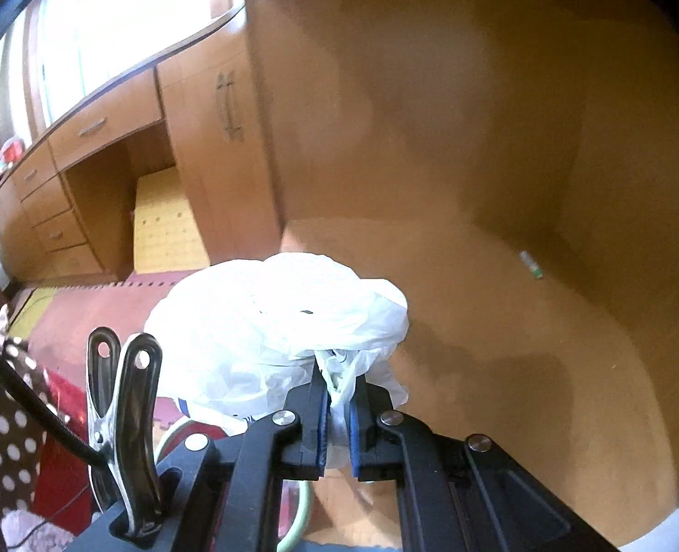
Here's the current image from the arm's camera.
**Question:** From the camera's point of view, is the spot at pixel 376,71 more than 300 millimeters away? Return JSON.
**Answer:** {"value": false}

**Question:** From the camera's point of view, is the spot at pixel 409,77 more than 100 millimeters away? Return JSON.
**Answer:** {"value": true}

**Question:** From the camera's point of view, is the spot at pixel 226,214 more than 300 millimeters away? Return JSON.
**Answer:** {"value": true}

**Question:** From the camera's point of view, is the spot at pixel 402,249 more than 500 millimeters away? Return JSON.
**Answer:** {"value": false}

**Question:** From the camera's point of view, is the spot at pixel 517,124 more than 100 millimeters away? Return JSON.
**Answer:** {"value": true}

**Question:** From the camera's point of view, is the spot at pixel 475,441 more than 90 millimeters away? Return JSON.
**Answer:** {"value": false}

